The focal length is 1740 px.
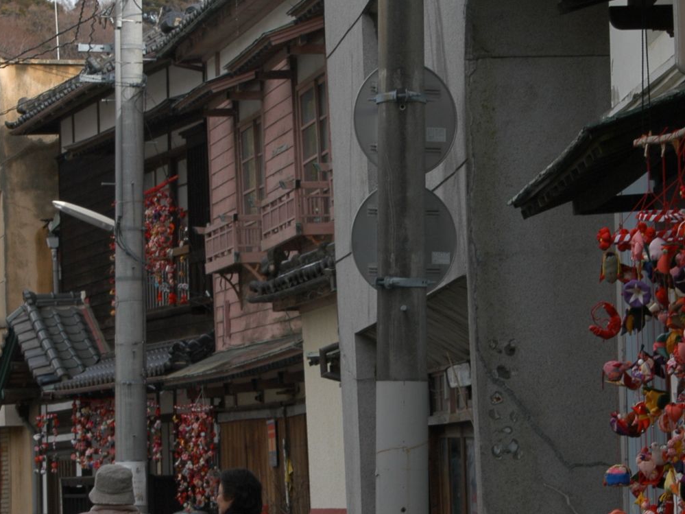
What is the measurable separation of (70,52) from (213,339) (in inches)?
686

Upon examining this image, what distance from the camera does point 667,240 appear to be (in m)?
6.43

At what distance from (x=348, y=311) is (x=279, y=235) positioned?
406cm

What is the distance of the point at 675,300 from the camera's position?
21.5ft

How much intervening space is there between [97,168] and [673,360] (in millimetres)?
21945

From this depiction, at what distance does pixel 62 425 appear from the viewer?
28151mm

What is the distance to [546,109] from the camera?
11377 millimetres

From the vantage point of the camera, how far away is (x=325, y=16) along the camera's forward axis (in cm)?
1584

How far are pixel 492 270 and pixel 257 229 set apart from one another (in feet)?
30.2

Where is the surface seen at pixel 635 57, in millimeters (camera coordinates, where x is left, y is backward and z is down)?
(-1683, -9989, -1143)

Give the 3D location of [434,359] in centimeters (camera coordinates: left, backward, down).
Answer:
(-79, -1483, 87)

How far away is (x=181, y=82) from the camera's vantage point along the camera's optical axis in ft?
80.2

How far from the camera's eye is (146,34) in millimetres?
31717

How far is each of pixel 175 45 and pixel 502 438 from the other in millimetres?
13350

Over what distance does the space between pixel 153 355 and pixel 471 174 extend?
13.8m

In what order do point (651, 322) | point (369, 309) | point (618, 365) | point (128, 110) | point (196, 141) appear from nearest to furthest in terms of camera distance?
point (618, 365)
point (651, 322)
point (369, 309)
point (128, 110)
point (196, 141)

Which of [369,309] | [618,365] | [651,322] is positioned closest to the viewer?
[618,365]

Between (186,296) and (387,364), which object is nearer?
(387,364)

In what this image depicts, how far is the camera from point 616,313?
6.99 m

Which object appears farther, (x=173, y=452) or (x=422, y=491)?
(x=173, y=452)

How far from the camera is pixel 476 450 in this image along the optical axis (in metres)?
11.1

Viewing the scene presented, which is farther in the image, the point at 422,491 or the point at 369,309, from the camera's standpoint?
the point at 369,309

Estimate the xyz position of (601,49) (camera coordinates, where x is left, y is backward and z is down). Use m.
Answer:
(-1.71, -11.50, -1.37)
